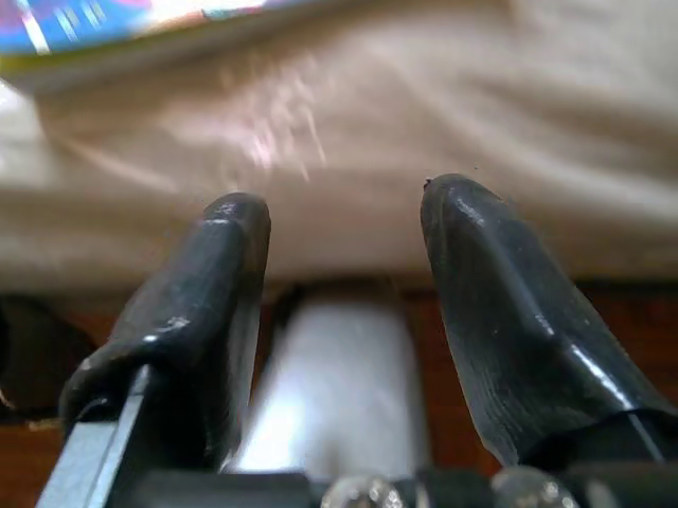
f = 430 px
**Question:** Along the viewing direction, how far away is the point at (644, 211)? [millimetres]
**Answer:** 164

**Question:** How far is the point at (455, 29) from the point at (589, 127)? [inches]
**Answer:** 2.5

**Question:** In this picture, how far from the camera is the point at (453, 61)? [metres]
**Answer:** 0.161

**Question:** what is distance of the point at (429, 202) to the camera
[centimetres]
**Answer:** 9.0

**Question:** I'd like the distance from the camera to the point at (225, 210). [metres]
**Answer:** 0.078

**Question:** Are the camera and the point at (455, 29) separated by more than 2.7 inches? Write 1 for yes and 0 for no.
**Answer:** 1

